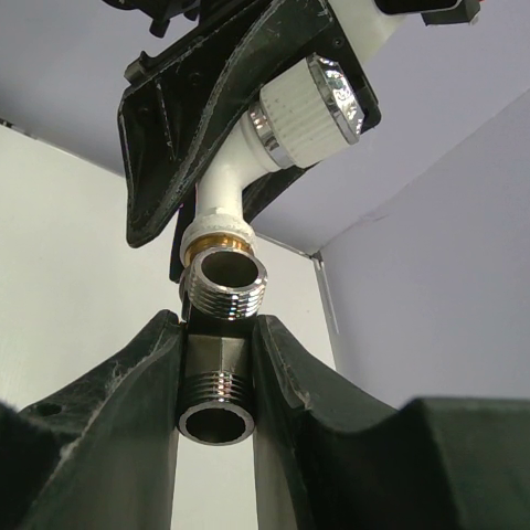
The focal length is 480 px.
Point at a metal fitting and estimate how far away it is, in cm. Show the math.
Location: (216, 389)
Opposite edges: (216, 337), (216, 445)
Span in the image = 445 − 337 = 108 px
Real span ≈ 2.7 cm
Depth = focal length × real span ÷ span in the image = 480 × 2.7 ÷ 108 = 12.0 cm
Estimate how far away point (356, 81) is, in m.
0.217
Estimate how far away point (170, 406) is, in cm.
10.9
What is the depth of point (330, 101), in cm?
17.5
